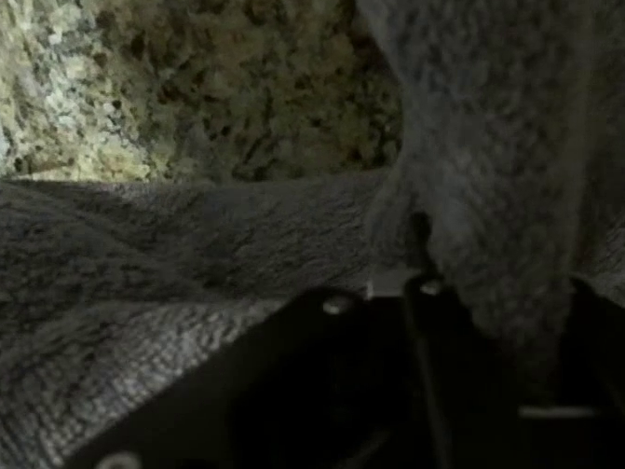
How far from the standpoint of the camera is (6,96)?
12.01 inches

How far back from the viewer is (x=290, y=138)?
0.960 ft

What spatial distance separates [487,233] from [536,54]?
1.19 inches

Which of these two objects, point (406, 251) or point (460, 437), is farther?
point (406, 251)

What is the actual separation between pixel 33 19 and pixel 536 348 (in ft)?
0.83

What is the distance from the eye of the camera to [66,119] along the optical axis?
1.004 feet

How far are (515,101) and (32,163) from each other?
26.9 cm

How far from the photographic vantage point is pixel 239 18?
26.9 cm

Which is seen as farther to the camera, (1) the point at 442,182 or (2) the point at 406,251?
(2) the point at 406,251

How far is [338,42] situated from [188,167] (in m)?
0.09

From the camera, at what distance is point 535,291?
0.12m

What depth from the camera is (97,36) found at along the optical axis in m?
0.28

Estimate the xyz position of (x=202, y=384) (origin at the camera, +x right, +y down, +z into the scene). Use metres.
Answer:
(-0.016, 0.022, 0.101)

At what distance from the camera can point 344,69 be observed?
0.27m

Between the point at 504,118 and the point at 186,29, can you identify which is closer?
the point at 504,118

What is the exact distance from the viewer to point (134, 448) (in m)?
0.09

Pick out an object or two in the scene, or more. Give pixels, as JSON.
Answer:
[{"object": "grey towel", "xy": [50, 310]}]

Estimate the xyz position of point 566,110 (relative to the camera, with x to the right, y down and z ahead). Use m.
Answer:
(0.041, -0.020, 0.107)
